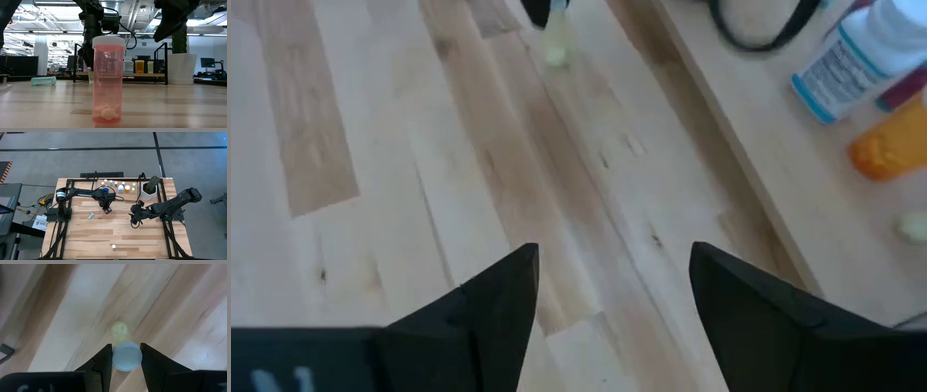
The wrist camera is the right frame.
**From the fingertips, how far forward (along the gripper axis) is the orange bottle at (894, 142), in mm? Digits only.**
135

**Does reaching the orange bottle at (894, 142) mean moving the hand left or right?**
right

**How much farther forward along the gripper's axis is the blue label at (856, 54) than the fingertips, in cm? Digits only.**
14.8

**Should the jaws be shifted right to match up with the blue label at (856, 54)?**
Yes

